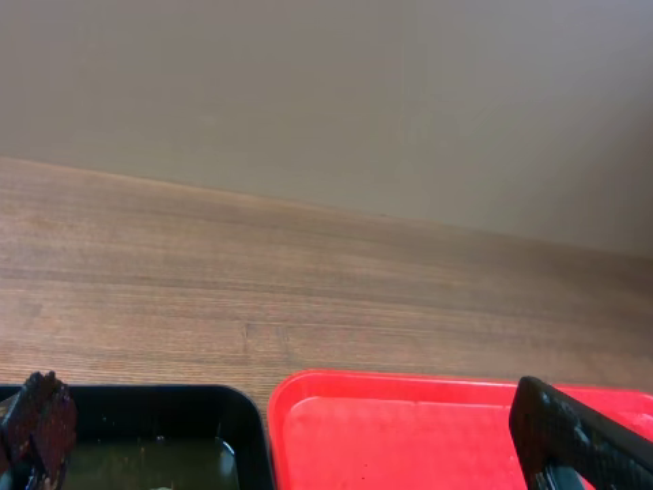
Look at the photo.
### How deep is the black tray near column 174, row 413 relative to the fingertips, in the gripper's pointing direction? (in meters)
about 0.121 m

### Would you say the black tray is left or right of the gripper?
left

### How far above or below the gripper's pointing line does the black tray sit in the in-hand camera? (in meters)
0.133 m down

